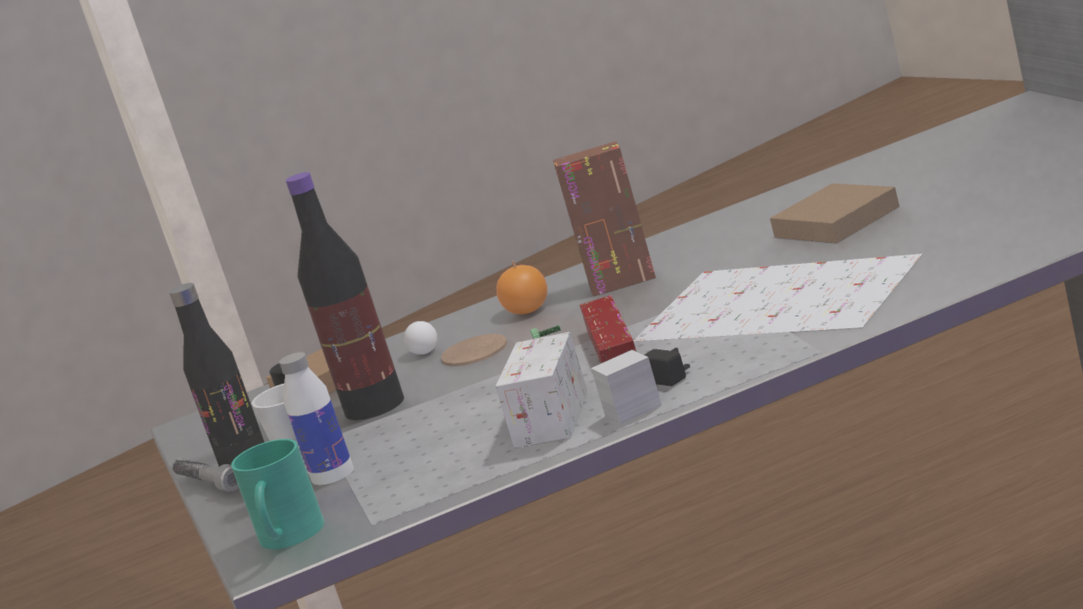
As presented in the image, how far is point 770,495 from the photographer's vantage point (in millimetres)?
3903

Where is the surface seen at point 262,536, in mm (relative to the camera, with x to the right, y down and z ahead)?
(-294, 245, 2031)

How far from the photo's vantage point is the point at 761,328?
2.228m

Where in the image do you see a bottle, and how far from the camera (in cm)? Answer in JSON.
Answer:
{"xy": [214, 381], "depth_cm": 221.6}

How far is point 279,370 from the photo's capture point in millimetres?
2357

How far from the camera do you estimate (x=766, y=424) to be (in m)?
4.233

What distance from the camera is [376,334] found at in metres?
2.299

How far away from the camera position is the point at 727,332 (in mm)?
2246

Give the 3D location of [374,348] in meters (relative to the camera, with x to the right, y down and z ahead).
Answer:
(-0.200, 0.052, 2.297)

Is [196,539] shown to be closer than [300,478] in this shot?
No

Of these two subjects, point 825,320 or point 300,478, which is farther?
point 825,320

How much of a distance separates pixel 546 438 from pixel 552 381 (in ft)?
0.227

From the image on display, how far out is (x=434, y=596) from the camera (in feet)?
12.791

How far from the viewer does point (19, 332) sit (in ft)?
16.541

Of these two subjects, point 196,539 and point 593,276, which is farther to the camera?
point 196,539

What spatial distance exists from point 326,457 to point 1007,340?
8.208 feet

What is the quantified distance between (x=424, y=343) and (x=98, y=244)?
2875mm

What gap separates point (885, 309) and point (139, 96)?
157.2 cm

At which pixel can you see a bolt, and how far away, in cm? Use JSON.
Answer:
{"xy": [544, 332], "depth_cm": 239.3}
